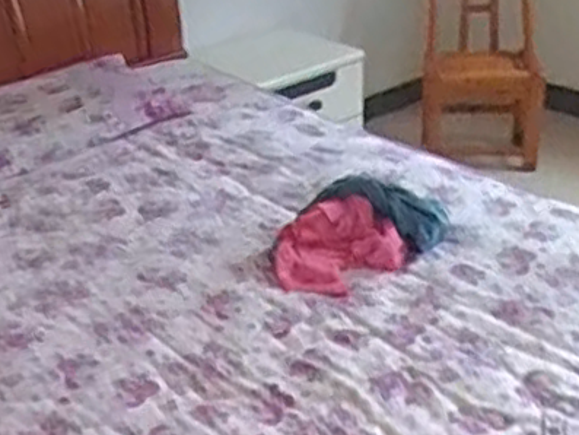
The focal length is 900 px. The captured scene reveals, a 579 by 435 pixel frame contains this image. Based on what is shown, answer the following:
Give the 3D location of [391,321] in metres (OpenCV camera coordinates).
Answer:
(0.178, 0.183, 1.599)

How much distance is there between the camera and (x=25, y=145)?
2.346 meters

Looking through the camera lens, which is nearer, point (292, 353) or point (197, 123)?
point (292, 353)

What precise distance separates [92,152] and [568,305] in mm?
1285

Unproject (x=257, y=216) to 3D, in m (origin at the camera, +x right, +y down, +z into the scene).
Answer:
(-0.072, -0.002, 2.019)

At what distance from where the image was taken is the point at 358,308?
1.631m

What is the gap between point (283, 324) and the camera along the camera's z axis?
1601mm

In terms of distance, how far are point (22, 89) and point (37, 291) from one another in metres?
0.951

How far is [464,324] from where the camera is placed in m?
1.608

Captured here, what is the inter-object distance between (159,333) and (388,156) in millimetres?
901

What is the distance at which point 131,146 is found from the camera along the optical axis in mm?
2386

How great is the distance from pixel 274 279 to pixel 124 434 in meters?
0.529

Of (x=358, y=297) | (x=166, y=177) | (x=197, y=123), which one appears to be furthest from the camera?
(x=197, y=123)

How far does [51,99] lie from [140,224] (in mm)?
747

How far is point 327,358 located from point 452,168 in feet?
2.764

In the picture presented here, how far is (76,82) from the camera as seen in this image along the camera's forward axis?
2.579 metres

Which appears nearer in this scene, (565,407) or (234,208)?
(565,407)

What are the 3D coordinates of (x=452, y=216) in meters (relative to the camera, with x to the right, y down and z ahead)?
(0.341, -0.001, 1.919)

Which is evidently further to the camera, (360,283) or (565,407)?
(360,283)

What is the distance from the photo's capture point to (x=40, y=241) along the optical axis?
6.398 feet

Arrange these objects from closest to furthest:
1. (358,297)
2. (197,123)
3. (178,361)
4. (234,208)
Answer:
(178,361), (358,297), (234,208), (197,123)

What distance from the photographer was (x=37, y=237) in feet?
6.456

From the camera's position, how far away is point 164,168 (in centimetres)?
229.9
